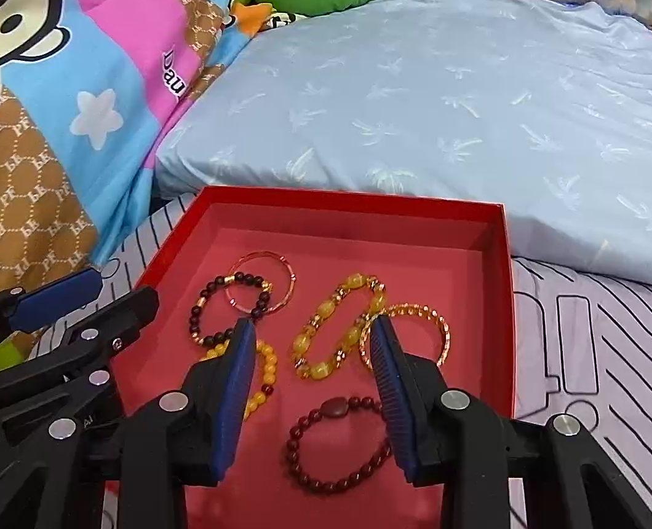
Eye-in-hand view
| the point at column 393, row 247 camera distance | 29.6 centimetres |
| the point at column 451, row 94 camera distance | 38.5 centimetres |
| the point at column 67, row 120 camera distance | 28.2 centimetres |
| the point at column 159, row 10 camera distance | 36.2 centimetres |
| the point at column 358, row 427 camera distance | 20.9 centimetres |
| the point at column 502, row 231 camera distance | 23.7 centimetres |
